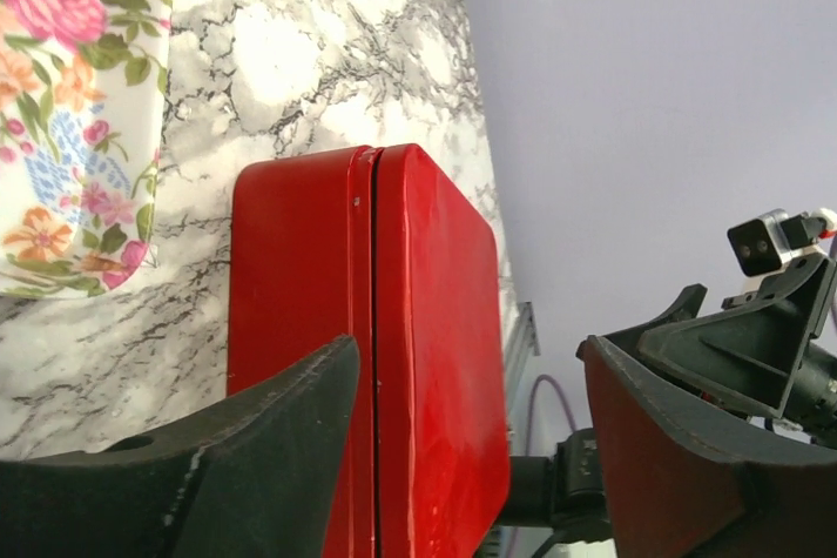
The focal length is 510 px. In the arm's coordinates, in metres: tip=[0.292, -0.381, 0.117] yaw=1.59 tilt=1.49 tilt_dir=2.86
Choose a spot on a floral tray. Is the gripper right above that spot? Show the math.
Floral tray: pixel (80, 44)
Going straight down, the gripper lands at: (184, 368)
Offset right in the image ~ -0.065 m
Offset up in the image ~ 0.080 m
Image right, in the arm's axes = (cos(yaw), sin(yaw)) = (cos(1.59), sin(1.59)) = (-0.019, 1.000)
Image up, in the arm's axes = (-sin(yaw), cos(yaw)) = (-1.000, -0.019)
Move = offset right * image right + offset up * image up = -0.065 * (-0.019, 1.000) + 0.080 * (-1.000, -0.019) = (-0.079, -0.067) m
Target = tip + move = (0.292, -0.381) + (-0.079, -0.067) = (0.213, -0.448) m
Distance to move = sqrt((-0.079)**2 + (-0.067)**2) = 0.104 m
Lined up (within 0.02 m)? 0.104 >= 0.02, so no
